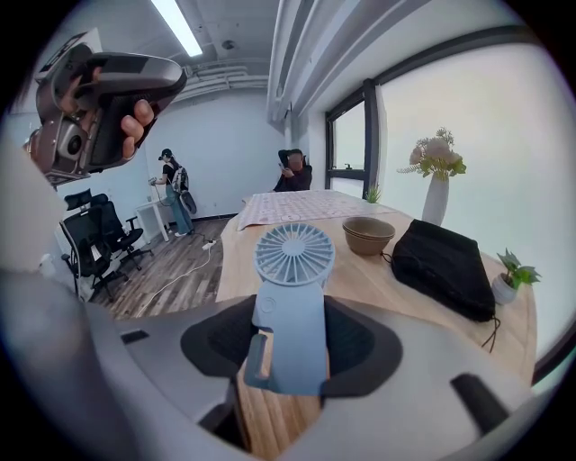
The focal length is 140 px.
How far away from the viewer does the blue fan at (x=290, y=271) sit? Answer in a sentence.
The blue fan at (x=290, y=271) sits about 0.102 meters away.
How far away from the viewer does the spot at (x=377, y=240) sit? Answer in a sentence.
The spot at (x=377, y=240) sits about 0.237 meters away.
How far away from the viewer does the spot at (x=336, y=157) sit? Answer in a sentence.
The spot at (x=336, y=157) sits about 1.812 meters away.
How far away from the viewer does the spot at (x=335, y=128) sit? Answer in a sentence.
The spot at (x=335, y=128) sits about 1.631 meters away.
